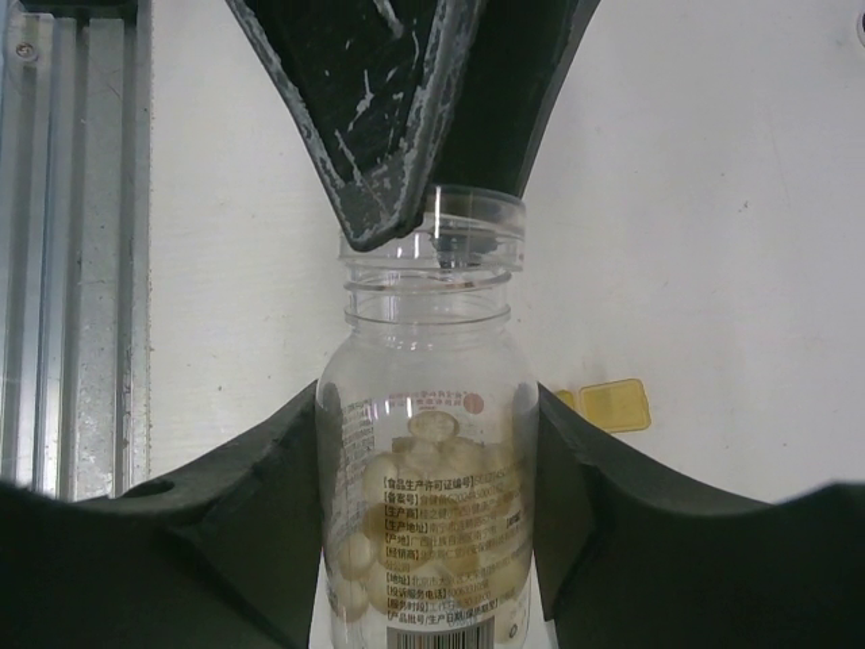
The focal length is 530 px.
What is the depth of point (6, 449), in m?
0.293
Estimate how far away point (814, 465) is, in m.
0.346
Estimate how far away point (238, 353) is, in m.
0.316
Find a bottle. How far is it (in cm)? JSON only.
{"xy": [427, 395], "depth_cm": 10.0}
